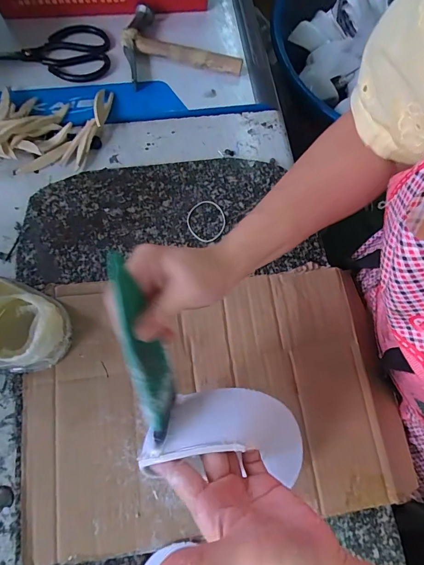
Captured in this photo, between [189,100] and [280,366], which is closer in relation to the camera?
[280,366]

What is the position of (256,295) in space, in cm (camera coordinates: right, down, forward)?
(5.4, 1.6, 42.7)

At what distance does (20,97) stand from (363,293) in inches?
22.08

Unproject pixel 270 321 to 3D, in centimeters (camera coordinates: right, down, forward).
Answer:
(6.9, 4.7, 42.5)

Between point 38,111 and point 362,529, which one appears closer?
point 362,529

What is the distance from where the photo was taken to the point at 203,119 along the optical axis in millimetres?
527

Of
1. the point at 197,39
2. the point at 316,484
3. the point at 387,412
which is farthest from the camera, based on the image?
the point at 197,39

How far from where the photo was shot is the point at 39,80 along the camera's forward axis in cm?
52.0

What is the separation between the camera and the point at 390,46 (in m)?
0.24

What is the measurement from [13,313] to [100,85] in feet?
1.16

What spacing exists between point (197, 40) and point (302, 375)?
0.54 m

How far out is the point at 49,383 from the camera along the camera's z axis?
386mm

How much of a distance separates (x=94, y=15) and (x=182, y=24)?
0.14 metres

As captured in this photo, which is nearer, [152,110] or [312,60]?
[152,110]

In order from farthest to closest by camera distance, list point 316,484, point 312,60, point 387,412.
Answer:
1. point 312,60
2. point 387,412
3. point 316,484

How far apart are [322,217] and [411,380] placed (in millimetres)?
190

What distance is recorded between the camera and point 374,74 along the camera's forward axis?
260 mm

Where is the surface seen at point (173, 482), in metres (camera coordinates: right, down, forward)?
(-0.026, 0.135, 0.241)

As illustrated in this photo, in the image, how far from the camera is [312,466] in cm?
37.6

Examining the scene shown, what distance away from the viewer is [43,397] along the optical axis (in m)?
0.38

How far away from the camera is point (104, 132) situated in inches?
19.72

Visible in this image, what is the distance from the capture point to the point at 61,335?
38.3 cm

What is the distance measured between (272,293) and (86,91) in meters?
0.40
